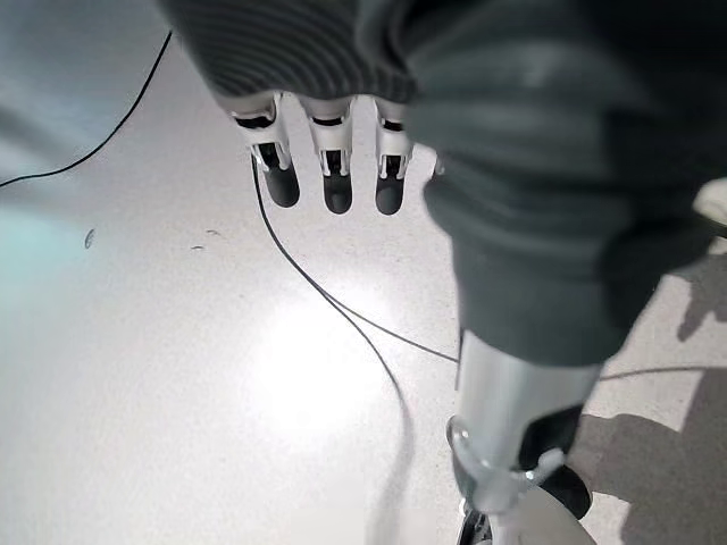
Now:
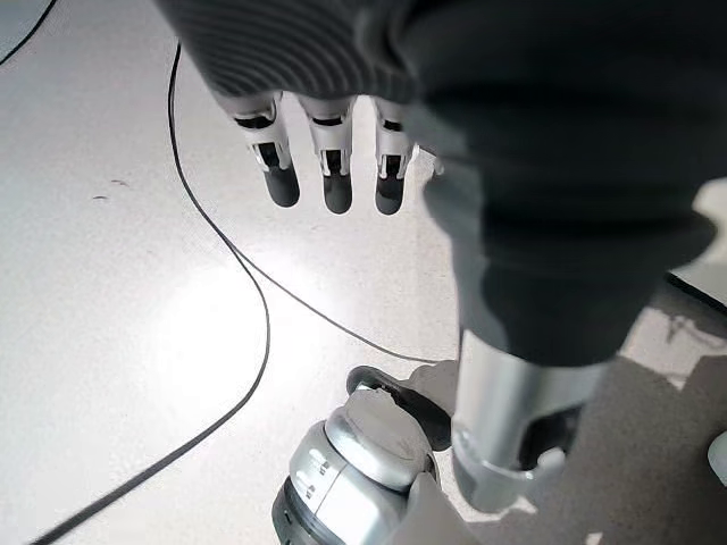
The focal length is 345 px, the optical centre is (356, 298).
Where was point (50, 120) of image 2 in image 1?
[153, 182]
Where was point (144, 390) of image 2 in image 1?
[240, 434]
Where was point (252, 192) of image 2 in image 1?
[331, 230]
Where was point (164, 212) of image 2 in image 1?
[252, 257]
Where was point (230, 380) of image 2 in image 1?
[321, 426]
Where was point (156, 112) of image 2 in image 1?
[241, 163]
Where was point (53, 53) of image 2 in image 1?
[153, 121]
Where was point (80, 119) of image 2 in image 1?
[177, 178]
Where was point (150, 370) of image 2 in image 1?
[245, 414]
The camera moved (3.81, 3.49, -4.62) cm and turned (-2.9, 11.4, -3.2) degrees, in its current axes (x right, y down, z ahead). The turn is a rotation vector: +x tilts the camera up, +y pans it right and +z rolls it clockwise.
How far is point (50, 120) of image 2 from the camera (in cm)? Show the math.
Match in image 1: (153, 182)
Lens distortion: too large to triangulate
Estimated depth ≈ 77.7 cm
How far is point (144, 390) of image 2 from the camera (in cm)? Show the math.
Match in image 1: (240, 434)
Lens distortion: small
With the camera's turn undone = (240, 434) rotated by (2.9, -11.4, 3.2) degrees = (152, 417)
Shift in y = 417 - 390 = 27 px
Pixels from centre = 417 - 298 = 119 px
Depth = (focal length · move down - pixels from centre · move ahead) / shift = (345 · 3.49 - 119 · (-4.62)) / 27 = (1204.05 - (-549.78)) / 27 = 1753.83 / 27 = 65.0 cm
